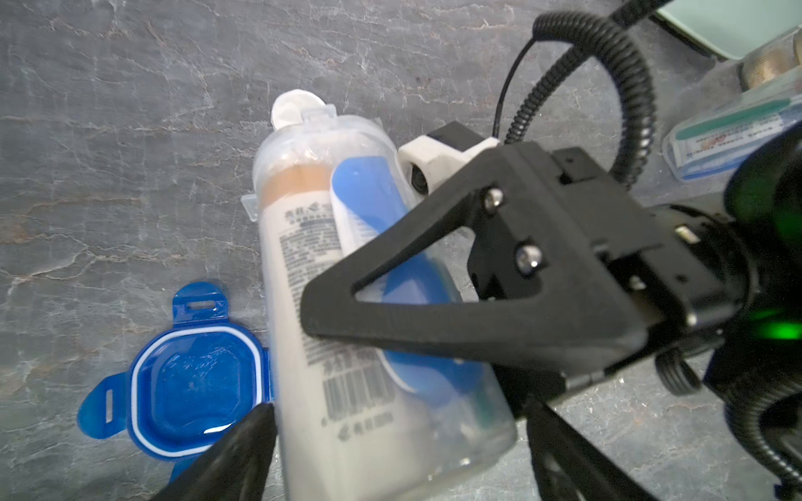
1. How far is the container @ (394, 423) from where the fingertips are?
Approximately 2.2 cm.
